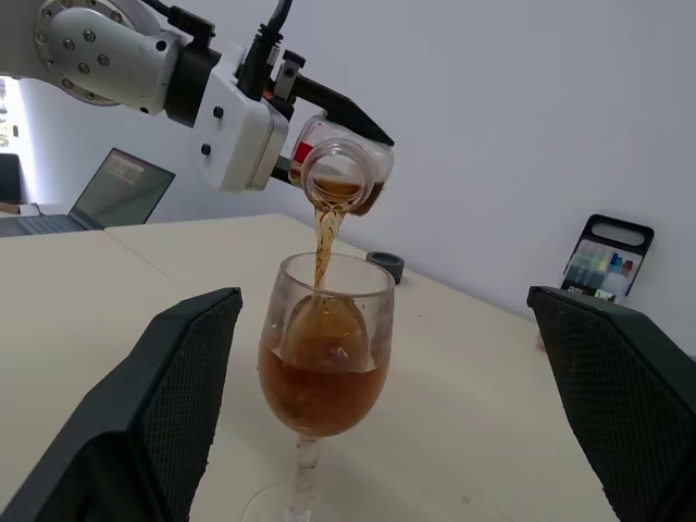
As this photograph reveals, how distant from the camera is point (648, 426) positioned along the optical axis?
6.5 cm

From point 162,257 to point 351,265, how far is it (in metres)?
0.489

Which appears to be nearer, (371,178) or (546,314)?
(546,314)

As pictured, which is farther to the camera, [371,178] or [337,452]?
[337,452]

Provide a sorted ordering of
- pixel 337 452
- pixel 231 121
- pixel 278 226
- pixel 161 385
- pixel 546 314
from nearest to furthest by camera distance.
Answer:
pixel 161 385 < pixel 546 314 < pixel 231 121 < pixel 337 452 < pixel 278 226

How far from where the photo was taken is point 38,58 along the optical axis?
0.747 ft

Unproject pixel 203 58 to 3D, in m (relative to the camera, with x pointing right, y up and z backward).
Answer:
(-0.079, 0.116, -0.244)

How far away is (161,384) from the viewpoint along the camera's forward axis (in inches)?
2.48

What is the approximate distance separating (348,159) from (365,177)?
1.5 centimetres

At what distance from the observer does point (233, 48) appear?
0.243 meters

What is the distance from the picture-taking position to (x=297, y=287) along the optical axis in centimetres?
21.0

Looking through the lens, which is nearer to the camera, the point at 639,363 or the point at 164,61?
the point at 639,363

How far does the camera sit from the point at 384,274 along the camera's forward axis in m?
0.236

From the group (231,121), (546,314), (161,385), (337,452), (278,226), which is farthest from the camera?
(278,226)

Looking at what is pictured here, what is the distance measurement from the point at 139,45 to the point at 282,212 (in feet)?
2.390

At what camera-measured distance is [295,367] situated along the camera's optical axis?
213 mm

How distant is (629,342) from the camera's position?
0.070m

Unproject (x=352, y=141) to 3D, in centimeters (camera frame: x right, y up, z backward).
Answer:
(0.6, 6.7, -24.0)

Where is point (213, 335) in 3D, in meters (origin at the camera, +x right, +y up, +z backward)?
(-0.025, -0.015, -0.084)

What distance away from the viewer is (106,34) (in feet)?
0.732

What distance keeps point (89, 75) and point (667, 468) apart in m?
0.284

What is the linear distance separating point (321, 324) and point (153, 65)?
6.61 inches
